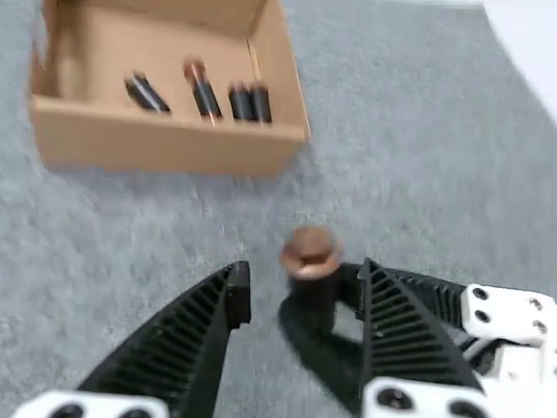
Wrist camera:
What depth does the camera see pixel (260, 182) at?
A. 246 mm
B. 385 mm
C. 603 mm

B

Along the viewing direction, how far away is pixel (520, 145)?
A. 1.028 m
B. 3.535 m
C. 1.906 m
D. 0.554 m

D

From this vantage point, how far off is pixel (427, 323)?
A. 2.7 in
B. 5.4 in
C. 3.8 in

C

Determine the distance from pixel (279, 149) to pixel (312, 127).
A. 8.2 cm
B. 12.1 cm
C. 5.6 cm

B

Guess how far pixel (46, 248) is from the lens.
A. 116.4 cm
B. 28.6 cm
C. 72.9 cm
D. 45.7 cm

B

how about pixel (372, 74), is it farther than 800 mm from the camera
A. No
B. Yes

A

